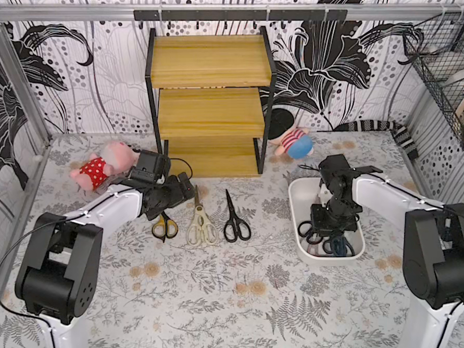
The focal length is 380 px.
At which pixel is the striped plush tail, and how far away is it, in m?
(400, 131), 1.234 m
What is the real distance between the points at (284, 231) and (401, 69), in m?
0.583
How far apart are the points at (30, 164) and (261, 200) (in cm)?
74.1
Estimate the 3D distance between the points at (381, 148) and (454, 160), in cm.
20.6
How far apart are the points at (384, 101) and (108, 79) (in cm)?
84.7
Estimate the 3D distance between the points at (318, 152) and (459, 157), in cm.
37.2
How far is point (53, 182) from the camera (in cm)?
112.8
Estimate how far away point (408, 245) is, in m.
0.556
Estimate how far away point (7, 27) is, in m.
0.981
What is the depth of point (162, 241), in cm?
98.6
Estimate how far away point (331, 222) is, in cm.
86.9
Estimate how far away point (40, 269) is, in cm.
51.5
